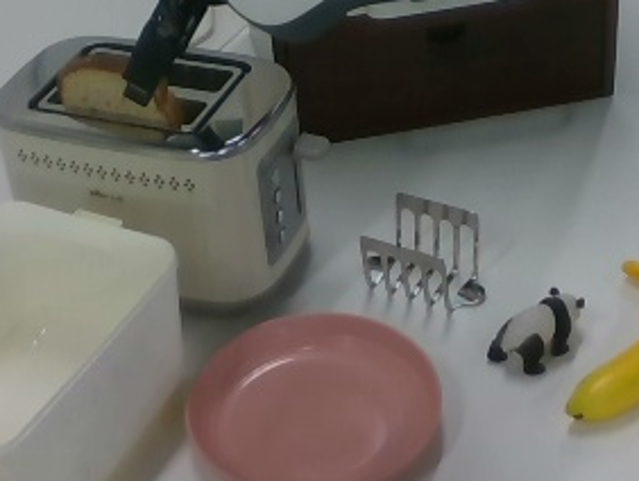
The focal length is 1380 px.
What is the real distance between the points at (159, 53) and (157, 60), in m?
0.007
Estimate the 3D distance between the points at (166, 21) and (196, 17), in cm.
3.6
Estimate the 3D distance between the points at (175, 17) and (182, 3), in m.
0.012
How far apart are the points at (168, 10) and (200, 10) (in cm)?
3.0
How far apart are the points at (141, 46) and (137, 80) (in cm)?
3.4
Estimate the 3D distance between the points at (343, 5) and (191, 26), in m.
0.259
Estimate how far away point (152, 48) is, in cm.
99.9
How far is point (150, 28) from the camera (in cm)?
99.1
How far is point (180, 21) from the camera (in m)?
1.014
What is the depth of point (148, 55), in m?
1.004
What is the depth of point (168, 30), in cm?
99.6
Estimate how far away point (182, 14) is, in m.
1.013
